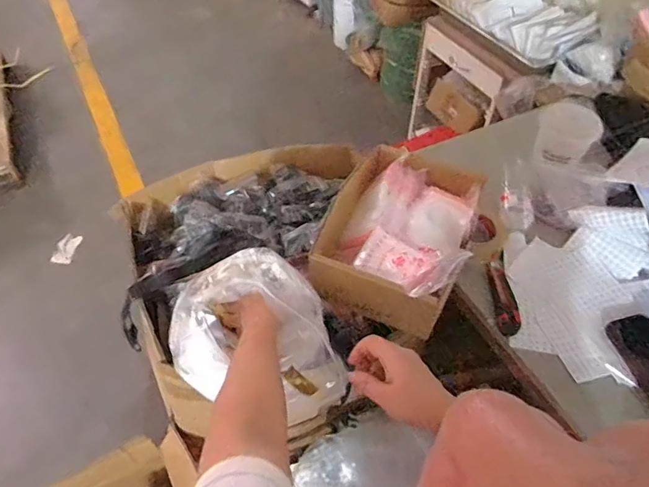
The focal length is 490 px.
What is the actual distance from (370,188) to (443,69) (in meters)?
1.152

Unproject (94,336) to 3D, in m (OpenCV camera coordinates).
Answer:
(-0.864, 0.348, 1.817)

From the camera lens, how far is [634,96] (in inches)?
46.98

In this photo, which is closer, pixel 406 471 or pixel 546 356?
pixel 546 356

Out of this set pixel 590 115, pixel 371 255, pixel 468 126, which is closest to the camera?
pixel 371 255

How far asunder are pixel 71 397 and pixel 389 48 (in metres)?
2.136

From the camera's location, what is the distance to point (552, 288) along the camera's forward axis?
857mm

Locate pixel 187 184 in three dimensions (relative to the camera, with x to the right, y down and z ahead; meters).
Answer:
(-0.288, -0.125, 1.013)

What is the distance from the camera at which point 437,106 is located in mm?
1873

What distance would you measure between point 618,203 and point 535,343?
0.319 m

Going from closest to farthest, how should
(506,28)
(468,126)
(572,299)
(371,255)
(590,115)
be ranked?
(371,255) → (572,299) → (590,115) → (506,28) → (468,126)

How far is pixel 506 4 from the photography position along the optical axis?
155.3 centimetres

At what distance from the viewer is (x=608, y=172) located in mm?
975

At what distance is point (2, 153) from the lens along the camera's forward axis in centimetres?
230.8

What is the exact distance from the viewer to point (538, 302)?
843mm

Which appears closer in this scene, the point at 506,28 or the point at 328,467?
the point at 328,467

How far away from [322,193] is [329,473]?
0.551 m

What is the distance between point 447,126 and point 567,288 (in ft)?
3.583

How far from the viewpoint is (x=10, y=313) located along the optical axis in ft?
5.826

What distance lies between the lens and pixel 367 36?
266.9 centimetres

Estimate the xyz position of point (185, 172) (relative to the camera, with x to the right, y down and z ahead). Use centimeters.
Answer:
(-29.2, -14.8, 101.8)

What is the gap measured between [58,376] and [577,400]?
67.43 inches

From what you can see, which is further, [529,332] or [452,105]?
[452,105]
